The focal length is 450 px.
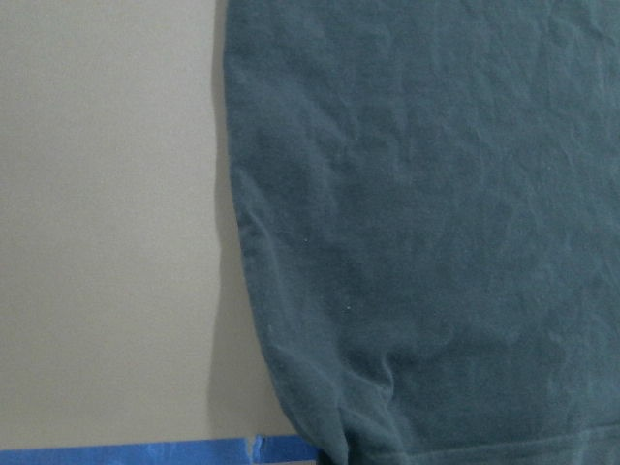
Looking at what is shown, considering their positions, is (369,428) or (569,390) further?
(569,390)

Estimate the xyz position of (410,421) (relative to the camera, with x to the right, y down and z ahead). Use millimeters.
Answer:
(42, 79, 191)

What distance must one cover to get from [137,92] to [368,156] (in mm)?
103

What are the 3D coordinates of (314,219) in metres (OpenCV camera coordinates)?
(0.002, -0.007, 0.195)

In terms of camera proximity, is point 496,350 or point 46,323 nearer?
point 46,323

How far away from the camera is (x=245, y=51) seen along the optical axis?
19.9cm

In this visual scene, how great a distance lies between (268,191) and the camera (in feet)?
0.624

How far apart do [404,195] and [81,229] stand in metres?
0.138

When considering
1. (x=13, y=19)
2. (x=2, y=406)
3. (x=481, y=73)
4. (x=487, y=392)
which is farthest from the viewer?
(x=481, y=73)

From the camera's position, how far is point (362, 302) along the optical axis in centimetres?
19.5

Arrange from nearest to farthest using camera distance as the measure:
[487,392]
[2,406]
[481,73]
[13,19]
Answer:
[2,406] → [13,19] → [487,392] → [481,73]

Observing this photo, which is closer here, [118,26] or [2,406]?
[2,406]

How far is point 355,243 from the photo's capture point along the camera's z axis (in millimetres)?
199

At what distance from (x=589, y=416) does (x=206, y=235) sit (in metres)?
0.204

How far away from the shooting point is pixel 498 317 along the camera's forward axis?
0.216 metres

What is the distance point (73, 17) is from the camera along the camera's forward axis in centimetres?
18.0

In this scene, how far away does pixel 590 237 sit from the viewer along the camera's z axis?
24.5 cm

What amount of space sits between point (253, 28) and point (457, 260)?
0.143m

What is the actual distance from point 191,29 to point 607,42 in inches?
9.97

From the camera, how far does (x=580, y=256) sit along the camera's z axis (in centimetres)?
24.0

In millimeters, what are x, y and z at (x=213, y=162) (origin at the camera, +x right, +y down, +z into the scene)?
(-40, -30, 188)

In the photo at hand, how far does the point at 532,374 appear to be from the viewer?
8.47 inches

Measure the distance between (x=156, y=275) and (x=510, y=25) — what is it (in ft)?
0.768
